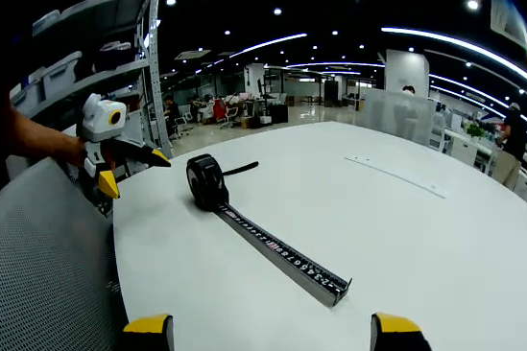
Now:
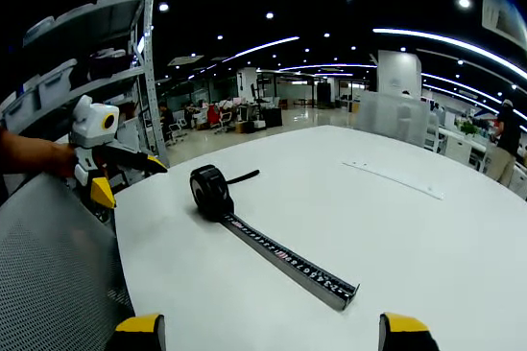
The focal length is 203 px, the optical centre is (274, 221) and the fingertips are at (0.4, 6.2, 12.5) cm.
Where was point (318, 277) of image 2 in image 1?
[308, 270]
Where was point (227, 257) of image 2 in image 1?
[220, 247]
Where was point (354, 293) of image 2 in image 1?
[346, 288]
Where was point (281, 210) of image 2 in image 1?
[277, 202]
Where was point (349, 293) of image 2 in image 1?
[340, 288]
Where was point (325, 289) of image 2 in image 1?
[316, 282]
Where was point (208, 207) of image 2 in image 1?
[203, 196]
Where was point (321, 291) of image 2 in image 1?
[311, 284]
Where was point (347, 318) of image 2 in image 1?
[337, 315]
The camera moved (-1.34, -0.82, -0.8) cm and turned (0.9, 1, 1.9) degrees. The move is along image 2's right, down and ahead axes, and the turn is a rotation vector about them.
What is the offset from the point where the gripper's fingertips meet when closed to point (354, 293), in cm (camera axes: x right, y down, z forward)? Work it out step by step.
Same point in image 1: (346, 288)
Lens distortion: too large to triangulate
Depth ≈ 19.8 cm
Right of the camera ≈ 8.7 cm
Down from the camera ≈ 7.8 cm
Offset = (right, down, depth) - fingertips = (8.7, 7.8, 19.8) - (0.4, 6.2, 12.5) = (8.3, 1.6, 7.3) cm
Would the fingertips close on that exact spot? no
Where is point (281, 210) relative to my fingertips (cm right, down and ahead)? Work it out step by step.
Same point in image 1: (277, 202)
Lens distortion: small
Without the rotation = (277, 202) rotated by (-0.9, -1, -1.9) degrees = (273, 205)
Parallax in x = 273 - 281 = -8 px, too small to triangulate
Depth ≈ 35.5 cm
Right of the camera = (x - centre x) × depth / focal length = (281 - 274) × 35.5 / 203 = 1.2 cm
Down from the camera = (y - centre y) × depth / focal length = (210 - 221) × 35.5 / 203 = -1.9 cm
Offset = (right, down, depth) - fingertips = (1.2, -1.9, 35.5) - (0.4, 6.2, 12.5) = (0.8, -8.1, 23.0) cm
Would the fingertips close on that exact spot? no
